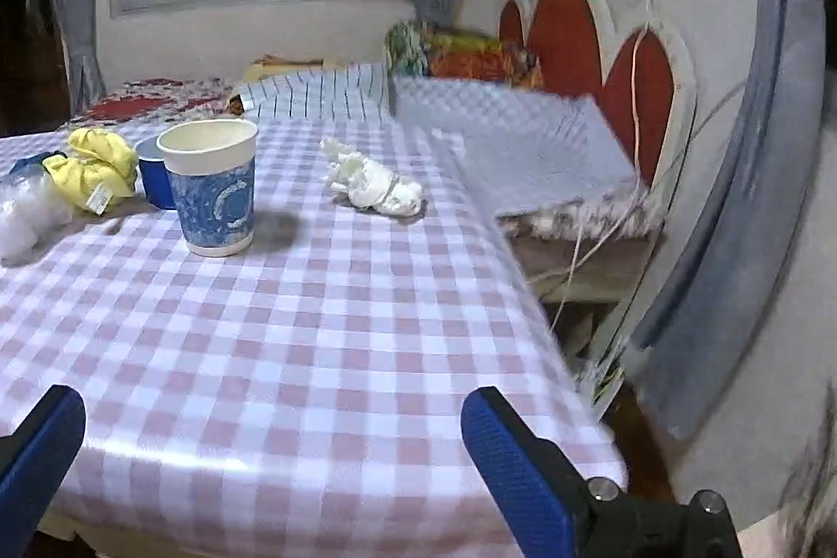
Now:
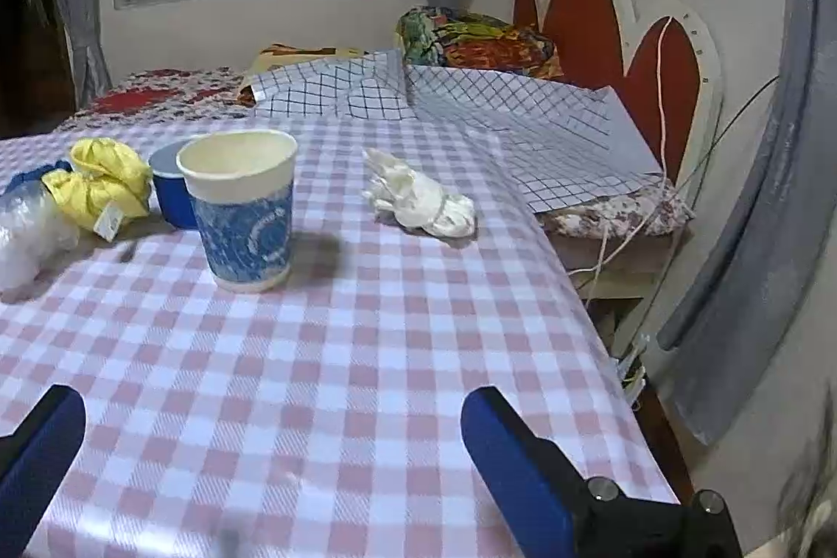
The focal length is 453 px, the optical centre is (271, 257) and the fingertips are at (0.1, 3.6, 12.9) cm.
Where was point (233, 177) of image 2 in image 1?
[203, 152]
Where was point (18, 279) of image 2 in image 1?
[18, 244]
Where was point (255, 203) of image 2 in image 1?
[219, 175]
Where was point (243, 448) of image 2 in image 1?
[199, 370]
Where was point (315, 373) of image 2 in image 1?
[266, 316]
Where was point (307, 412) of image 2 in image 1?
[256, 344]
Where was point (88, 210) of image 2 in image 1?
[82, 190]
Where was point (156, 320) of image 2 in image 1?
[136, 277]
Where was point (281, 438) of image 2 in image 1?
[232, 363]
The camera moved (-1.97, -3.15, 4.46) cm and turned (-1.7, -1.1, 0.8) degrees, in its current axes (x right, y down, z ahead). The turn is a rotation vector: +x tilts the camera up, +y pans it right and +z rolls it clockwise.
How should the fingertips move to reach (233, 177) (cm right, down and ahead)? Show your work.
Match in image 1: (203, 152)
Lens distortion: small
Corrected for the turn = (203, 152) rotated by (1.7, 1.1, -0.8) degrees = (210, 139)
Shift in y = 139 − 177 = -38 px
Pixels from centre = 139 − 257 = -118 px
Depth = (focal length × move down − pixels from centre × move ahead) ÷ shift = (453 × (-3.15) − (-118) × 4.46) ÷ (-38) = (-1426.95 − (-526.28)) ÷ (-38) = -900.67 ÷ (-38) = 23.7 cm
Right of the camera = (x − centre x) × depth ÷ focal length = (233 − 271) × 23.7 ÷ 453 = -2.0 cm
Down from the camera = (y − centre y) × depth ÷ focal length = (177 − 257) × 23.7 ÷ 453 = -4.2 cm
From the fingertips = (right, down, depth) − fingertips = (-2.0, -4.2, 23.7) − (0.1, 3.6, 12.9) = (-2.1, -7.8, 10.8) cm
Is that point where the fingertips would close? no
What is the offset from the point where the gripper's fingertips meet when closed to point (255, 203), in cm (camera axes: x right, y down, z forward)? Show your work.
Match in image 1: (219, 175)
Lens distortion: small
Corrected for the turn = (219, 175) rotated by (1.7, 1.1, -0.8) degrees = (226, 162)
Shift in y = 162 − 203 = -41 px
Pixels from centre = 162 − 257 = -95 px
Depth = (focal length × move down − pixels from centre × move ahead) ÷ shift = (453 × (-3.15) − (-95) × 4.46) ÷ (-41) = (-1426.95 − (-423.7)) ÷ (-41) = -1003.25 ÷ (-41) = 24.5 cm
Right of the camera = (x − centre x) × depth ÷ focal length = (255 − 271) × 24.5 ÷ 453 = -0.9 cm
Down from the camera = (y − centre y) × depth ÷ focal length = (203 − 257) × 24.5 ÷ 453 = -2.9 cm
From the fingertips = (right, down, depth) − fingertips = (-0.9, -2.9, 24.5) − (0.1, 3.6, 12.9) = (-1.0, -6.5, 11.6) cm
Is that point where the fingertips would close? no
